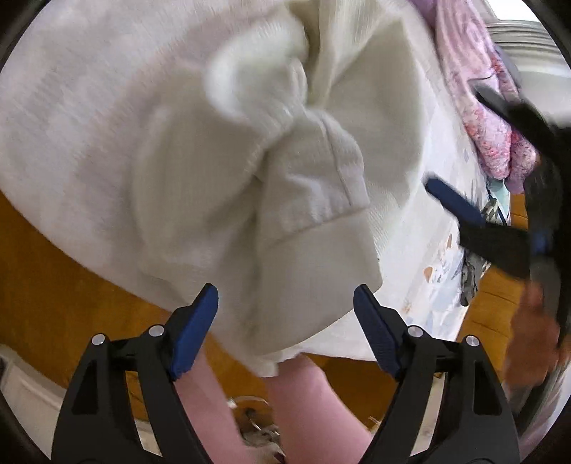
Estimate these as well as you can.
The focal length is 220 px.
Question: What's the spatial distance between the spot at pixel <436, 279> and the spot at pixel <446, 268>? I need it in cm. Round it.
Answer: 7cm

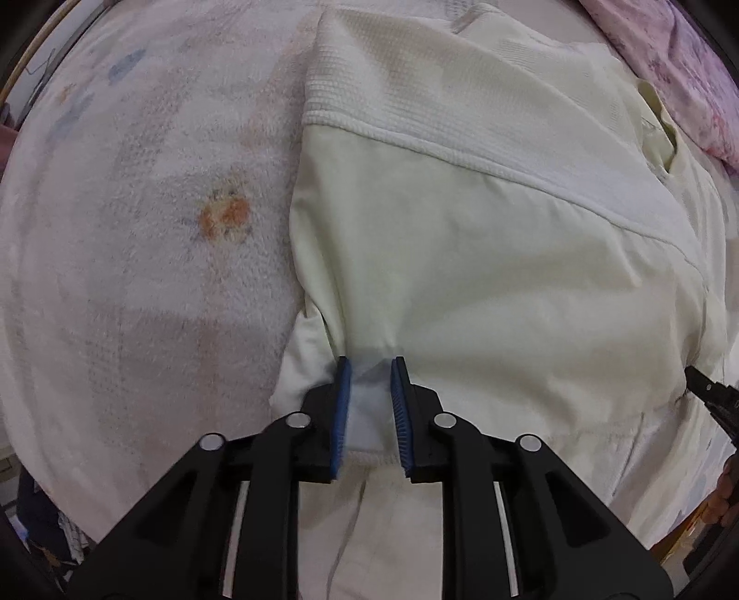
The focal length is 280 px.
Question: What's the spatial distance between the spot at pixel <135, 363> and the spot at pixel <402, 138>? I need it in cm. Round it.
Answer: 21cm

